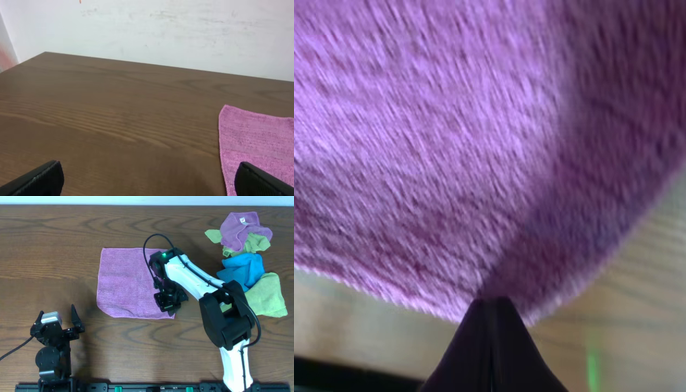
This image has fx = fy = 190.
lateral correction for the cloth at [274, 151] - right 0.219 metres
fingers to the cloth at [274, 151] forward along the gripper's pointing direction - 0.183 metres
